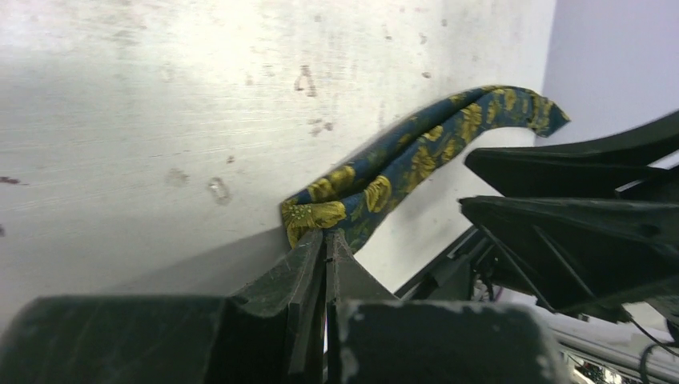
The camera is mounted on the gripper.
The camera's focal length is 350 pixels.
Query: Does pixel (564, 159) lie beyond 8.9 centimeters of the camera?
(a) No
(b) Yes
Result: (b) Yes
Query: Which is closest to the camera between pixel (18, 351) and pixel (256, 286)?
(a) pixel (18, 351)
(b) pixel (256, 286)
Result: (a) pixel (18, 351)
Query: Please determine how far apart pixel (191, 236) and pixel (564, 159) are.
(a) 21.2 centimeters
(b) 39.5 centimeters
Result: (a) 21.2 centimeters
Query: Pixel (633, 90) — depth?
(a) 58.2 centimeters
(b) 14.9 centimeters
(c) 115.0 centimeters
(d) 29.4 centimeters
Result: (a) 58.2 centimeters
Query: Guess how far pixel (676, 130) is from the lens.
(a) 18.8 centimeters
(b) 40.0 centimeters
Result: (a) 18.8 centimeters
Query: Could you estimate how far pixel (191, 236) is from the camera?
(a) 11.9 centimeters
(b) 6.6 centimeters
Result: (a) 11.9 centimeters
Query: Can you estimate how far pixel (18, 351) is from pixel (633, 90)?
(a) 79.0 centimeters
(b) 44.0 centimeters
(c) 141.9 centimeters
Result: (a) 79.0 centimeters
